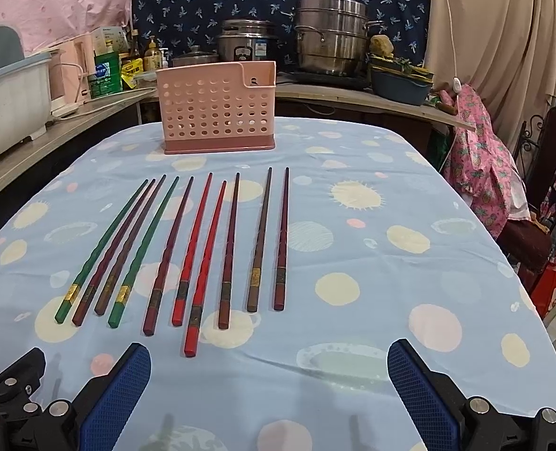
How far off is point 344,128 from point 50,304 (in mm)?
603

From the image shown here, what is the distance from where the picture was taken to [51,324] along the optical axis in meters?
0.18

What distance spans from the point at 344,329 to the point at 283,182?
218mm

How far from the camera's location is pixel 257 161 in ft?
1.37

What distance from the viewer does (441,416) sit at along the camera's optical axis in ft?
0.20

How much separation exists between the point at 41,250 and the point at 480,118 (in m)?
1.34

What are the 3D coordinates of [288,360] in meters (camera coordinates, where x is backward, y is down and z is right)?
(-0.170, 0.085, 0.007)

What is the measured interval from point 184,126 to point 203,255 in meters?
0.28

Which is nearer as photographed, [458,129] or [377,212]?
[377,212]

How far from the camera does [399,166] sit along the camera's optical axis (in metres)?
0.44

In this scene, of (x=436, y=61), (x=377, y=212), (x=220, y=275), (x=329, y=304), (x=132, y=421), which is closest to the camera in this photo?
(x=132, y=421)

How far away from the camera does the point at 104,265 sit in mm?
234

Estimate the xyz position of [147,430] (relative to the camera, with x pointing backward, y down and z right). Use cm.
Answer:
(-12.3, 11.4, -7.5)

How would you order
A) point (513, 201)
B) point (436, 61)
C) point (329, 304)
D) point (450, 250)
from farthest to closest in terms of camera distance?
point (436, 61) → point (513, 201) → point (450, 250) → point (329, 304)

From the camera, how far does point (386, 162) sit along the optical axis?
0.44 metres

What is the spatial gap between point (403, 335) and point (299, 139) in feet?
1.34

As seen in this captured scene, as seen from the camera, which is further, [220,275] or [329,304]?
[220,275]

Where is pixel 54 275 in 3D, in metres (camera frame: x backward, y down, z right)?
(-0.222, 0.041, -0.219)

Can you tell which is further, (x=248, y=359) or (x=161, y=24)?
(x=161, y=24)

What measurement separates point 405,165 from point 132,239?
413mm

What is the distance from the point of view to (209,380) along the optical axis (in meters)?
0.16

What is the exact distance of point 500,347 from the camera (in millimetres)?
169

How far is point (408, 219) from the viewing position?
0.31 m
